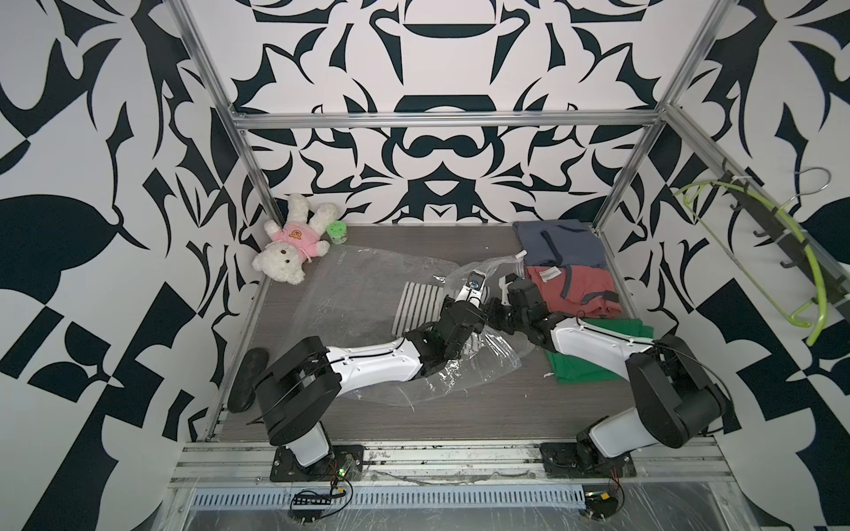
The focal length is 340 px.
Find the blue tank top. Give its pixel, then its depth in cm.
(555, 242), 114.9 cm
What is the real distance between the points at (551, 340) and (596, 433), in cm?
19.5
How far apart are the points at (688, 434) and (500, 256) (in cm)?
59.0
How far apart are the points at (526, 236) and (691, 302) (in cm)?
49.0
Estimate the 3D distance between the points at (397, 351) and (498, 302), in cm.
33.9
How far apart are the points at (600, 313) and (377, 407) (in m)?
0.68
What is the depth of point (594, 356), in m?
0.56
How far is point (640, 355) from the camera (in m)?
0.49
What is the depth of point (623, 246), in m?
1.14
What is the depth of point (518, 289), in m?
0.72
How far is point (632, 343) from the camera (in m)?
0.51
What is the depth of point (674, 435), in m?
0.44
